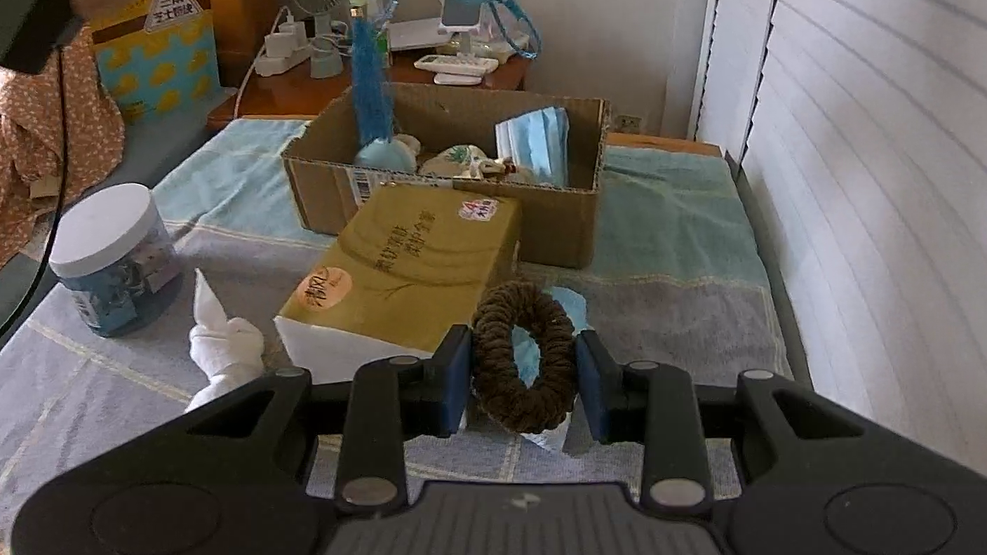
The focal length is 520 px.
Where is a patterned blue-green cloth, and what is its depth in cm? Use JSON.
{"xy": [673, 284], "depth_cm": 32.7}
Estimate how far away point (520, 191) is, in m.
0.32
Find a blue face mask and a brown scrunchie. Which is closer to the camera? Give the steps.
Blue face mask: pixel (533, 139), depth ≈ 40.1 cm
Brown scrunchie: pixel (521, 408), depth ≈ 12.2 cm
Comparison: 12.2 < 40.1
Closer to the camera: brown scrunchie
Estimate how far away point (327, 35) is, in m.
0.81
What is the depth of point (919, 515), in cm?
4.2
